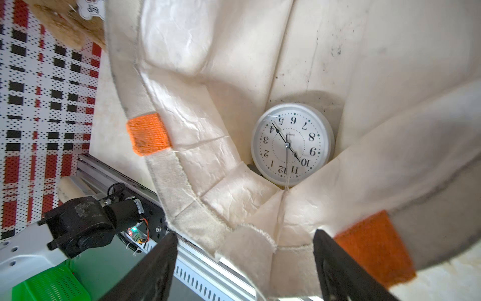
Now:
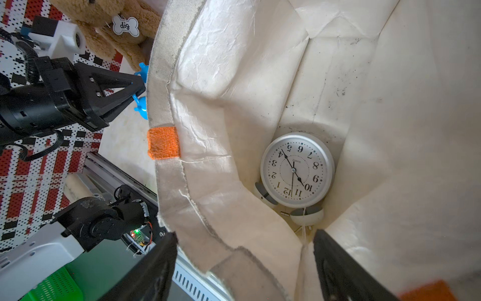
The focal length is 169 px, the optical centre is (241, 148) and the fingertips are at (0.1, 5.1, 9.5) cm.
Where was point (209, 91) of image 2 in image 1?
[186, 67]
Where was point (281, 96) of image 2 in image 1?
[268, 64]
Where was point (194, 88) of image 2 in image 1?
[167, 65]
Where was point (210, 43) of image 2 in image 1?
[174, 2]
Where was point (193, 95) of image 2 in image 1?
[168, 74]
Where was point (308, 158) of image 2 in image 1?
[302, 129]
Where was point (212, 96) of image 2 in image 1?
[191, 72]
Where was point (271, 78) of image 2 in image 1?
[256, 44]
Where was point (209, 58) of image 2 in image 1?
[177, 23]
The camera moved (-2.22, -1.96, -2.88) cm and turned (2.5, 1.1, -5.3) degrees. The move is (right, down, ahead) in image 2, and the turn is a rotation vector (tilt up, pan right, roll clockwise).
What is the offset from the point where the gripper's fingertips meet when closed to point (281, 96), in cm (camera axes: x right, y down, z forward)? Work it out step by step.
In image 1: (268, 64)
Lens distortion: small, but non-square pixels can throw off triangulation
Estimated depth ≈ 29.3 cm
Right of the camera ≈ 6.9 cm
Down from the camera ≈ -8.4 cm
From the fingertips = (right, down, depth) − fingertips = (6.9, -8.4, 29.3) − (0.1, 5.1, 9.5) = (6.8, -13.5, 19.8) cm
Is that point where the fingertips would close? no
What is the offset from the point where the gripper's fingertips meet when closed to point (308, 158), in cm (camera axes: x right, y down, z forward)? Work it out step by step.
In image 1: (302, 129)
Lens distortion: small, but non-square pixels can throw off triangulation
Estimated depth ≈ 25.0 cm
Right of the camera = (x − centre x) × depth ÷ focal length = (308 − 241) × 25.0 ÷ 169 = 9.9 cm
Down from the camera = (y − centre y) × depth ÷ focal length = (158 − 148) × 25.0 ÷ 169 = 1.5 cm
From the fingertips = (right, down, depth) − fingertips = (9.9, 1.5, 25.0) − (0.1, 5.1, 9.5) = (9.8, -3.6, 15.5) cm
Is that point where the fingertips would close? no
